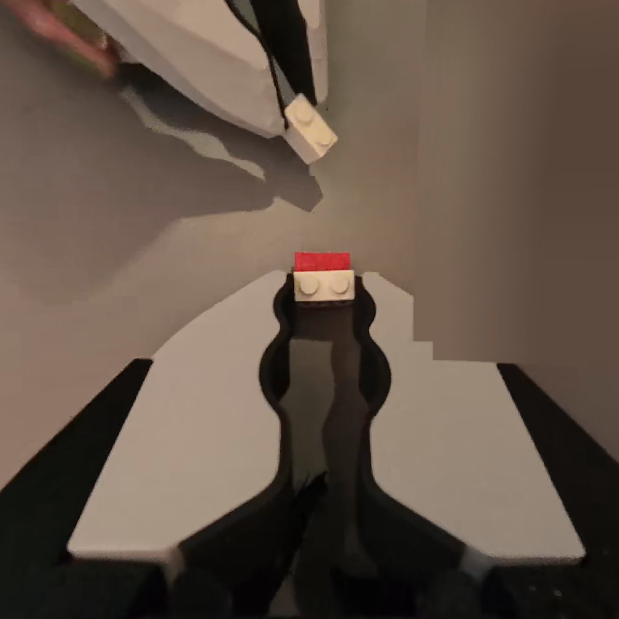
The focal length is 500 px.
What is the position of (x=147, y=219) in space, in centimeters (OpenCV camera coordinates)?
(-4.7, -2.6, 14.7)

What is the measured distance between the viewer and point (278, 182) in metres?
0.156

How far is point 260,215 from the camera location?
15.3 cm

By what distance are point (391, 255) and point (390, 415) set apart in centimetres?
8.2

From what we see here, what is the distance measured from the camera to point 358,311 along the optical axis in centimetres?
11.9

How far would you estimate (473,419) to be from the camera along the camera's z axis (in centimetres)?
8.2

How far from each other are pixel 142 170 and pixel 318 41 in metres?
0.063

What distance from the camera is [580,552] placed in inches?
2.45

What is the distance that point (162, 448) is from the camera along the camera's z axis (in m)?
0.077

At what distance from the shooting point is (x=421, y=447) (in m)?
0.077

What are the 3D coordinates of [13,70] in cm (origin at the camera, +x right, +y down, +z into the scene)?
(-8.9, -7.2, 15.2)

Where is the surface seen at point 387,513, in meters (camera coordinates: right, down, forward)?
(0.011, 0.028, 0.069)

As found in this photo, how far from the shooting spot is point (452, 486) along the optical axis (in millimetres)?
71

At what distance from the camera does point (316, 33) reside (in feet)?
0.408
